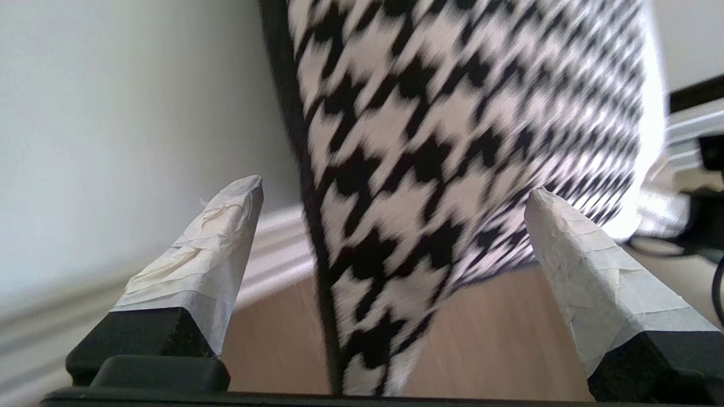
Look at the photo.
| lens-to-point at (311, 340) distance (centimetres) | 67 |
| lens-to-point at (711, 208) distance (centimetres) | 33 |
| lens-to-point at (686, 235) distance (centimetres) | 35 |
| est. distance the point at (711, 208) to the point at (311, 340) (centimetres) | 59 |
